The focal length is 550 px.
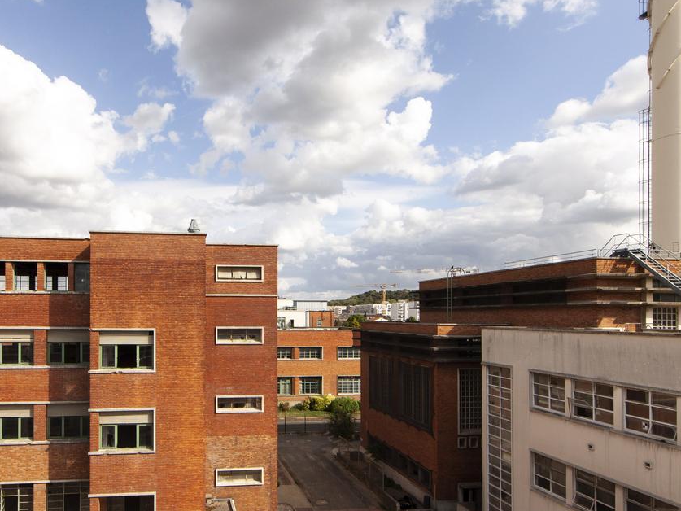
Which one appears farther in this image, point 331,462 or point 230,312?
point 331,462

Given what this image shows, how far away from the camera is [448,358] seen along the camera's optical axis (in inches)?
1357

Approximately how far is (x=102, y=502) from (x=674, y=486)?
24.5 m

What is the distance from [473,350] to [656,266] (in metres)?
10.6

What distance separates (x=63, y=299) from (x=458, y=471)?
2543 cm

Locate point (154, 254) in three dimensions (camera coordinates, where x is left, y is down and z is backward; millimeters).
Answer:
(9387, -14, -26940)

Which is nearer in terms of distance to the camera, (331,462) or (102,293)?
(102,293)

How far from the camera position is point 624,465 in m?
21.9

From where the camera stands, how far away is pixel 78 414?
87.7 feet

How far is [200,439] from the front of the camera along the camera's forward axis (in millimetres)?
26473

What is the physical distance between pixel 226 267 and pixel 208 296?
207cm

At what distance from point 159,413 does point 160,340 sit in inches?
142

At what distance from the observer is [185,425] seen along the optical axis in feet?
86.4

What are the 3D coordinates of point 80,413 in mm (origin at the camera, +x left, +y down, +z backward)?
(13445, 8191, -26750)

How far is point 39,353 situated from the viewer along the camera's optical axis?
26503mm

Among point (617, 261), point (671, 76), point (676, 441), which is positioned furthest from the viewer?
point (671, 76)

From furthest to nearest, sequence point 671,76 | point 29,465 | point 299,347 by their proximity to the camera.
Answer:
point 299,347 > point 671,76 > point 29,465

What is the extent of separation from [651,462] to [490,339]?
1136 centimetres

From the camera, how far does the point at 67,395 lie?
87.3ft

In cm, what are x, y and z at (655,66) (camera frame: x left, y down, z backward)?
(-1944, -1168, -3768)

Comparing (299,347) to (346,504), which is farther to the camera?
(299,347)

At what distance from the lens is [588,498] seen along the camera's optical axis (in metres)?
23.9

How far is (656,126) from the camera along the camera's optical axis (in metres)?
37.3
